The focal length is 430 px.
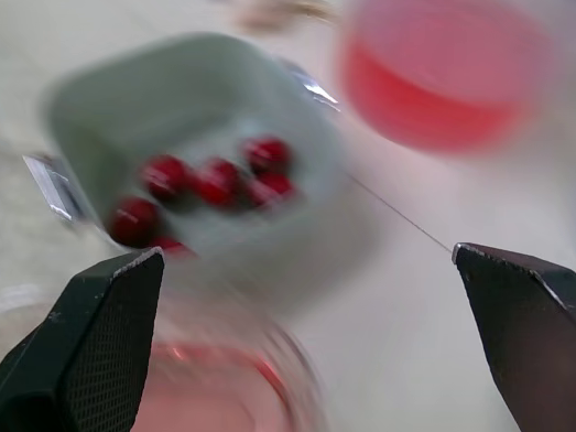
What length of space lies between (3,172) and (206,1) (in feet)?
0.79

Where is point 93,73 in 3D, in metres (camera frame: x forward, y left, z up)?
(0.255, 0.116, 0.085)

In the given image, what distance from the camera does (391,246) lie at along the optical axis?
0.932 feet

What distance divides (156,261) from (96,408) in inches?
1.62

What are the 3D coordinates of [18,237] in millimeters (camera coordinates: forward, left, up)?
(245, 157, -12)

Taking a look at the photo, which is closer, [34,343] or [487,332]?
[34,343]

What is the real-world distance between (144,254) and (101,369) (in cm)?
3.3

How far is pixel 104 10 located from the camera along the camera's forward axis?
1.231ft

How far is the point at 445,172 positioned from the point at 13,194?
29.4 cm

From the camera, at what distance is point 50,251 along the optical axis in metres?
0.25

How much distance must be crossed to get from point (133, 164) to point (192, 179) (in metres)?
0.04

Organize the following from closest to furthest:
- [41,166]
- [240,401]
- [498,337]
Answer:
1. [498,337]
2. [240,401]
3. [41,166]

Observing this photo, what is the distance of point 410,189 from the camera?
0.31 meters

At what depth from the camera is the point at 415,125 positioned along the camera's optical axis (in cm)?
31.9

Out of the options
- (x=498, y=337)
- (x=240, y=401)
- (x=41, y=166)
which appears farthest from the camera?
(x=41, y=166)

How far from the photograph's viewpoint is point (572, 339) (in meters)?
0.07

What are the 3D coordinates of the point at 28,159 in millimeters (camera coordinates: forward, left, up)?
(272, 167, 36)

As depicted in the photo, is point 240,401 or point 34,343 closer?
point 34,343

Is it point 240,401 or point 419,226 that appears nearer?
point 240,401

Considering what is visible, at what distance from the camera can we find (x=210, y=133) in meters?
0.31

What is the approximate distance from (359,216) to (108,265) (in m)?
0.23

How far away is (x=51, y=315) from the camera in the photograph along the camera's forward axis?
2.51 inches

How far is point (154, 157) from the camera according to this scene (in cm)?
29.4
